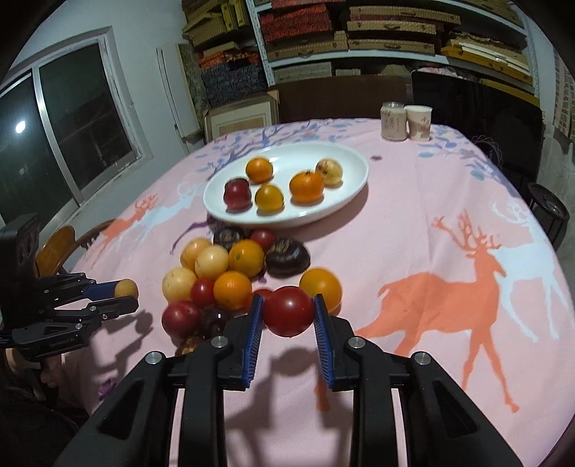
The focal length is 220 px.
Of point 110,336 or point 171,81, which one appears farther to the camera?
point 171,81

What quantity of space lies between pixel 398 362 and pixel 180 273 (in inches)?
8.44

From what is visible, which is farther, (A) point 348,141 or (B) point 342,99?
(B) point 342,99

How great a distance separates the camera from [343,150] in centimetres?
35.7

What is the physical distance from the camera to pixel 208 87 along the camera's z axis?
1.396m

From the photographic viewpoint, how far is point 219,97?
144.2 cm

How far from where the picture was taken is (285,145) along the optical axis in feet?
1.367

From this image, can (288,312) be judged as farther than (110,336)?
No

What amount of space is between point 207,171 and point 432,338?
54.1 centimetres

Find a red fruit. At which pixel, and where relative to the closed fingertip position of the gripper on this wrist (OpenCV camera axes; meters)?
(288, 310), offset (-0.001, -0.003, -0.021)

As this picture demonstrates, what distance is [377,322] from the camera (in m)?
0.157

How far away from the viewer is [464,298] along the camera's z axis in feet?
0.507

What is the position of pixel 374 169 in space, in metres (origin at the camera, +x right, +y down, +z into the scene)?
(0.151, -0.133, 0.355)

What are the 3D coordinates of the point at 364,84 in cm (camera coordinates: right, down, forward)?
(45.6, -96.1, 101.5)

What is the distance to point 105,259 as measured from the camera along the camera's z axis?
1.019 ft

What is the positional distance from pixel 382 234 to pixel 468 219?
0.128 m

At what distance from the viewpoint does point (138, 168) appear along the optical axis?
1.172m

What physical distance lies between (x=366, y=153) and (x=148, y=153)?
1.459 metres
